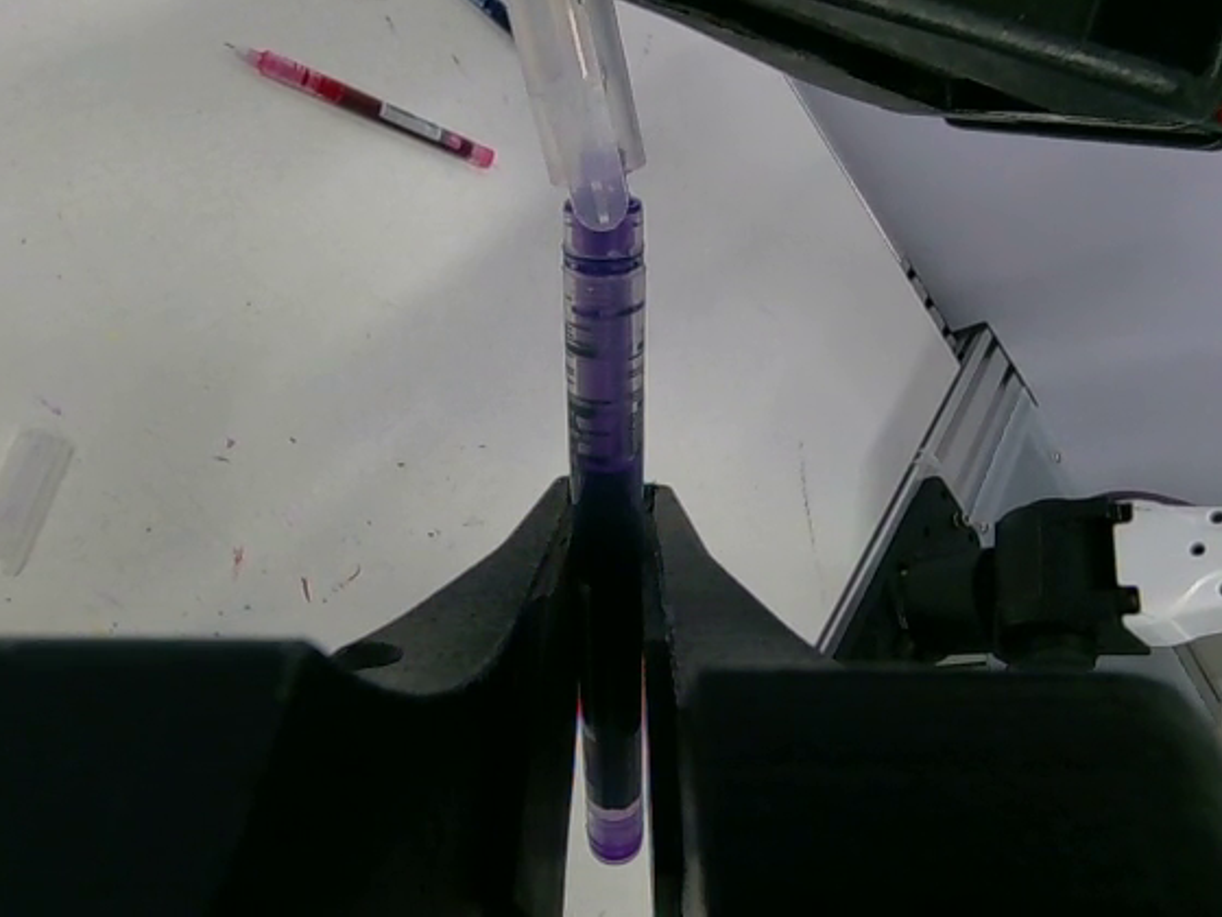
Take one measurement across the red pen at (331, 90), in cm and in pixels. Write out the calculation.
Real size ~ 12.2 cm
Edge pixels: (229, 47), (492, 158)
Size in the image = sqrt((492 - 229)**2 + (158 - 47)**2) = 285 px
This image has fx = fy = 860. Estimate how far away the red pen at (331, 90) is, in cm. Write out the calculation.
Distance = focal length * real size / size in the image = 860 * 12.2 / 285 = 36.8 cm
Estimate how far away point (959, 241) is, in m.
0.70
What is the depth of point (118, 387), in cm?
29.5
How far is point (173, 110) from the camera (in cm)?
33.2
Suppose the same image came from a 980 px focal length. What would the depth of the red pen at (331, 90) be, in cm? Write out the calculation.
Distance = focal length * real size / size in the image = 980 * 12.2 / 285 = 42.0 cm
